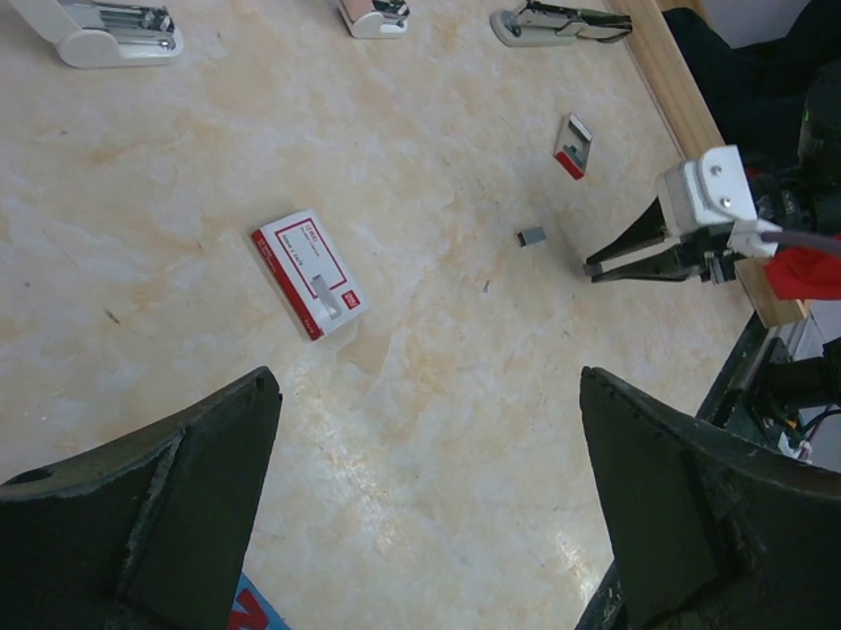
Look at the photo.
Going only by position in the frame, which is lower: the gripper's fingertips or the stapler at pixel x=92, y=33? In the frame, the gripper's fingertips appear lower than the stapler at pixel x=92, y=33.
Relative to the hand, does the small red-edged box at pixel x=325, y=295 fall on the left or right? Looks like left.
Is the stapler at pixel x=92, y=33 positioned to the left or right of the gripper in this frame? Left!
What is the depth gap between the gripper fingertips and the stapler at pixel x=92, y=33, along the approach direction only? Approx. 17.4 cm.
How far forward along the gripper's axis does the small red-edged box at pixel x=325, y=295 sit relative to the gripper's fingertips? 11.4 cm in the pointing direction.
